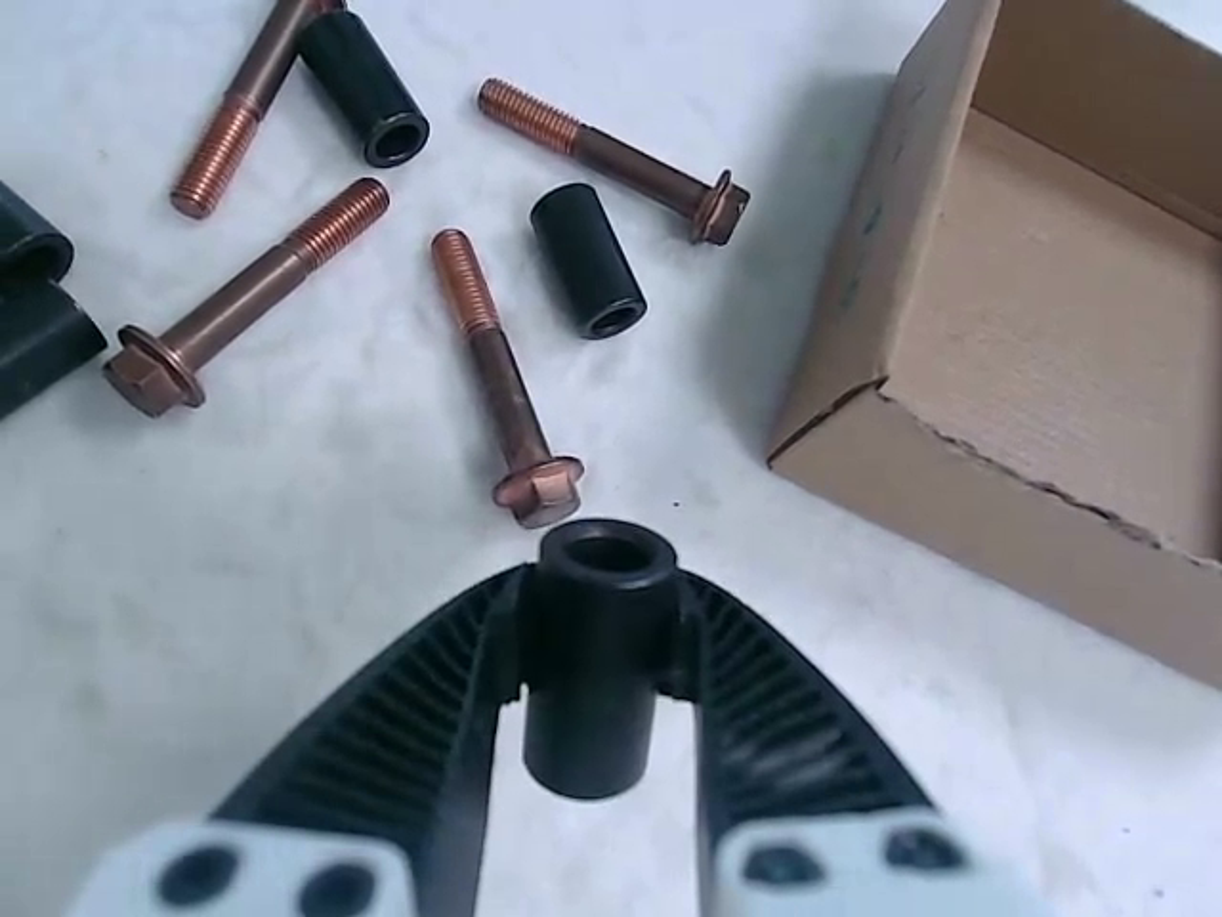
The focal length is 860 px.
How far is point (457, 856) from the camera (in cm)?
8.9
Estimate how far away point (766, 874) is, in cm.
7.4
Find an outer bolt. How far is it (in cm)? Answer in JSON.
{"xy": [251, 96], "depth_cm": 20.1}
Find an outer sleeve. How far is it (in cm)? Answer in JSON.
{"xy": [363, 88], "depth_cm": 20.2}
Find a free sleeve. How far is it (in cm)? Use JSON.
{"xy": [590, 258], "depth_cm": 20.3}
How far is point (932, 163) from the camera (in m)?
0.193
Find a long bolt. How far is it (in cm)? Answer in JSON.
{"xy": [239, 297], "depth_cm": 18.3}
